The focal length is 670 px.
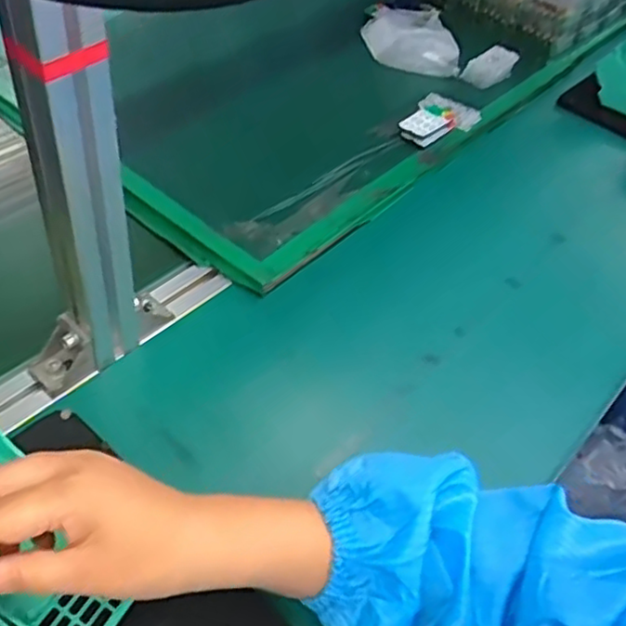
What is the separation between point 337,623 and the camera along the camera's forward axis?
0.379 metres

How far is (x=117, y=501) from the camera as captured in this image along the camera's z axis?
0.333 metres

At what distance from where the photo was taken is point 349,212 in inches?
25.22

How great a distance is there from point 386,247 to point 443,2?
0.476m

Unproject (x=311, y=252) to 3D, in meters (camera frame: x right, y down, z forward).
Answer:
(-0.002, -0.056, 0.612)

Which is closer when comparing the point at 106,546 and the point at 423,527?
the point at 106,546

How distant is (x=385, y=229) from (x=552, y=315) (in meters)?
0.176

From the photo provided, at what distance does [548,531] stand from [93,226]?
1.067ft

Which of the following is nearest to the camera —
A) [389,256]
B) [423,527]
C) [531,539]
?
[423,527]

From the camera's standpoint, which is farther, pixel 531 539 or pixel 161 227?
pixel 161 227

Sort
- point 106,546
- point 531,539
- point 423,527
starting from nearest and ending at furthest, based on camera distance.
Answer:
point 106,546 → point 423,527 → point 531,539

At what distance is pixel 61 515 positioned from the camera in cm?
31.9

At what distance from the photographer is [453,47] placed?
839 millimetres

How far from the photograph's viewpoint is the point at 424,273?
695mm

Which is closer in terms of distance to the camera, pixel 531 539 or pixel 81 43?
pixel 81 43

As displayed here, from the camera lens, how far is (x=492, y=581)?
1.229 feet

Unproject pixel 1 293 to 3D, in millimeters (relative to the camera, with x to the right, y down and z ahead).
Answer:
(-298, -19, 627)

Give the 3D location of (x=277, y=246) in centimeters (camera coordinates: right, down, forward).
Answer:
(-3.3, -6.1, 61.1)

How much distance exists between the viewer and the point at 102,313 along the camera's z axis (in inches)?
18.96

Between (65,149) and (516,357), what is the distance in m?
0.487

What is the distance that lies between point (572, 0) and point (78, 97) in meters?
0.755

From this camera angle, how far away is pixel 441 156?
0.719 metres

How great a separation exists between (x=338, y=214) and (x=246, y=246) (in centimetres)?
9.4
